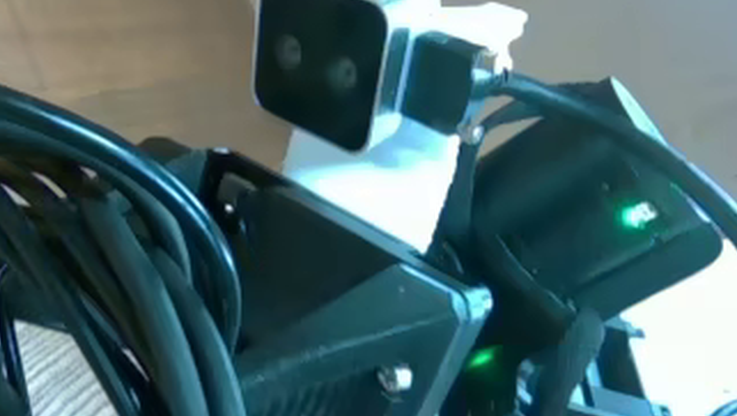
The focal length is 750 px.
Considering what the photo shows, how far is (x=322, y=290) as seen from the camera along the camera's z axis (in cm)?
16.3

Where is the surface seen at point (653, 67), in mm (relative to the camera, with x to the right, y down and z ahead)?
(286, -143, 840)

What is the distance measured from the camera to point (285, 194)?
0.179 metres

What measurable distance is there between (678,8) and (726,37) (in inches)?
2.13

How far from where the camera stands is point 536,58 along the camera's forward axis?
2.837 ft

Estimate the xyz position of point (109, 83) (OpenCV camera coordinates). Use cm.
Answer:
(-20.0, -9.6, 55.5)

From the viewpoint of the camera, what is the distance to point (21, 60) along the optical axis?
46.4cm

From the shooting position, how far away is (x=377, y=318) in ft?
0.497

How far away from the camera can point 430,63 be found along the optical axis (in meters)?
0.174

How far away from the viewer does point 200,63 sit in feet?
2.380

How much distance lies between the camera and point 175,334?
0.087 metres

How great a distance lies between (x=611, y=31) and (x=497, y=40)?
2.309ft

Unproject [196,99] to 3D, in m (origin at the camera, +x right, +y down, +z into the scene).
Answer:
(-0.162, -0.101, 0.688)

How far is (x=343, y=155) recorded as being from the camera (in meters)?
0.186

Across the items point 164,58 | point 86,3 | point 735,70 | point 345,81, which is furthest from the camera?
point 735,70

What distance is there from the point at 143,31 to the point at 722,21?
567mm

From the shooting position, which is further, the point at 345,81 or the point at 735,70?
the point at 735,70

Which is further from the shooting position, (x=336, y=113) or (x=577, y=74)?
(x=577, y=74)

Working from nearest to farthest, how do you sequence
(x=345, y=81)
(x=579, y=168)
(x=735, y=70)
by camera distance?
(x=345, y=81) < (x=579, y=168) < (x=735, y=70)

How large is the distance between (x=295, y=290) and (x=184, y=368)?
8.1 centimetres

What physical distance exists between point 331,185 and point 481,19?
5.4cm

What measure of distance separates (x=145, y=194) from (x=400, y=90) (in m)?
0.090

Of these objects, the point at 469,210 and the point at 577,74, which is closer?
the point at 469,210
